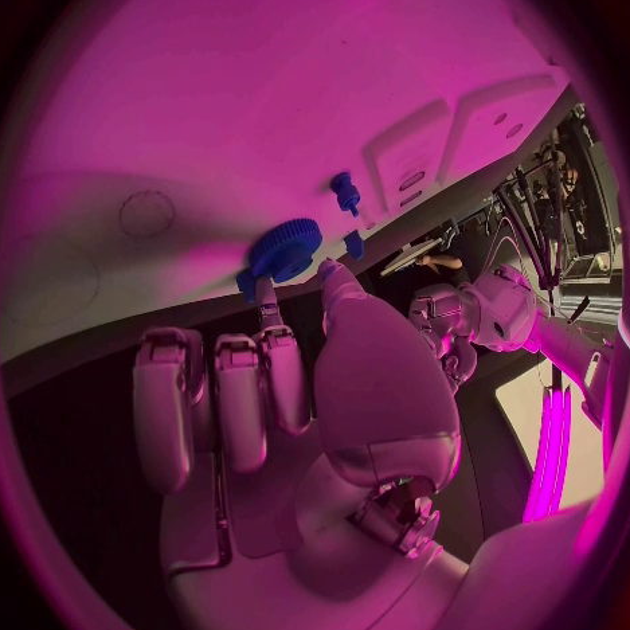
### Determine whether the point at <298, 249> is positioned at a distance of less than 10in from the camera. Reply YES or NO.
YES

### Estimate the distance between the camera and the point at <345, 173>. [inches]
Maybe 3.7in.

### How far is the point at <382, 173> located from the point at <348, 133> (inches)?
About 1.6in apart.

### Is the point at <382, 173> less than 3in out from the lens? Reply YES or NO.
NO

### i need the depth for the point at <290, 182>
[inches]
I'd say 3.3in.

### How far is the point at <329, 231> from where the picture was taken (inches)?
The point at <329, 231> sits about 6.6in away.

